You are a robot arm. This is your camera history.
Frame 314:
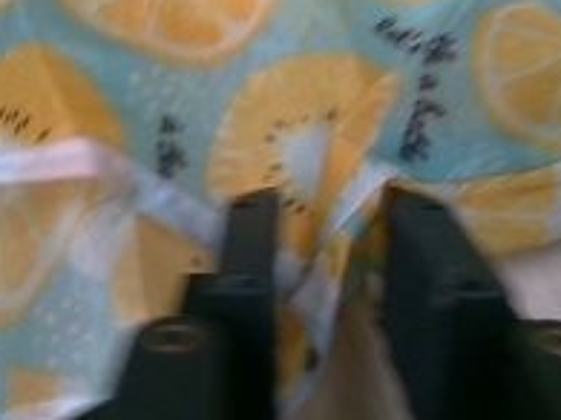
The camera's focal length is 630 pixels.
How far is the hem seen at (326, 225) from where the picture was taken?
10.1 cm.
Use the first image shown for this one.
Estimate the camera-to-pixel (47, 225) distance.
10.7 cm.
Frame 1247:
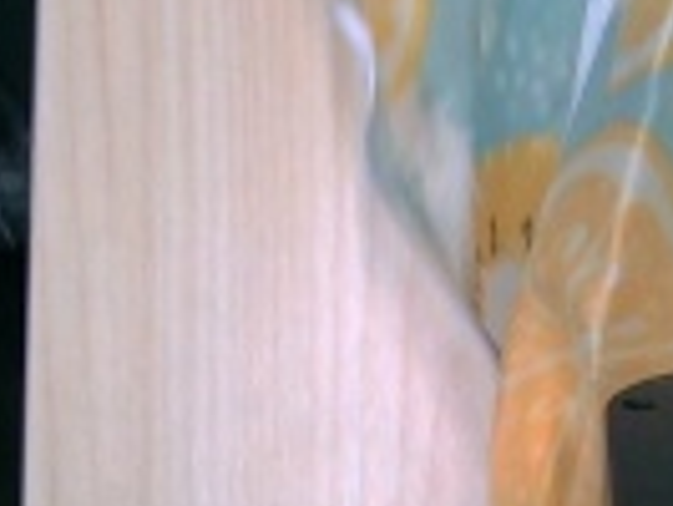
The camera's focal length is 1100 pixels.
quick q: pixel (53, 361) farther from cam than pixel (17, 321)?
No.
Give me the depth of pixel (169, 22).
20.4 cm.
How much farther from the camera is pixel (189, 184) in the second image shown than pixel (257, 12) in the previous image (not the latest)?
7.0 cm.
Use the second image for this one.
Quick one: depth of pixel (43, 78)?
20.8 cm.
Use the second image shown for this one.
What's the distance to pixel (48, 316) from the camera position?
18.6 cm.
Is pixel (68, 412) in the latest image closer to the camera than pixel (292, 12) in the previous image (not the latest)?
No.
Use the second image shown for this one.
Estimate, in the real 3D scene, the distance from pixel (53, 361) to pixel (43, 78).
5.4 cm.
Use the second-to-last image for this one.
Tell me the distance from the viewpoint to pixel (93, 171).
10.7 cm.
